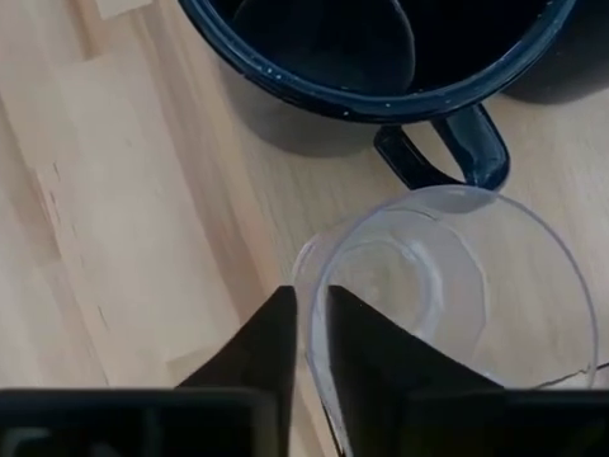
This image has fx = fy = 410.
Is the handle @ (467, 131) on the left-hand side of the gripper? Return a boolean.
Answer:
false
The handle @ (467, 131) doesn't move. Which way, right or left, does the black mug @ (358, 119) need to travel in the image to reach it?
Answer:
right
